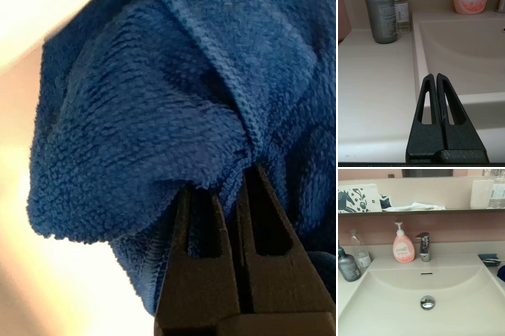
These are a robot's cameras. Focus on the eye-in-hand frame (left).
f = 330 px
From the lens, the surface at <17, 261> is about 18 cm away.
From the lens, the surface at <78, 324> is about 19 cm away.
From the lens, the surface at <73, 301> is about 19 cm away.
